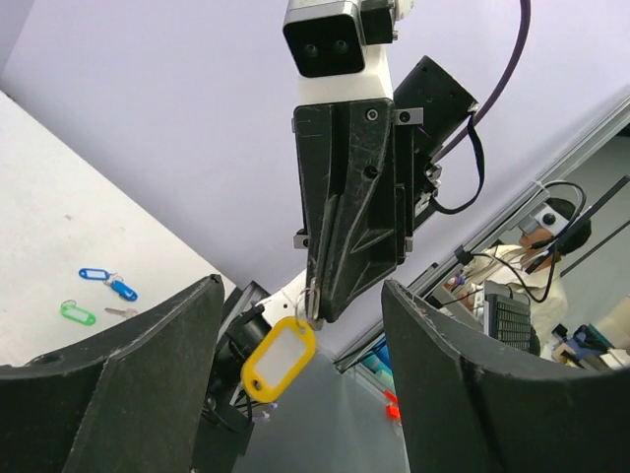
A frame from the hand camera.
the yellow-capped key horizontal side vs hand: Left
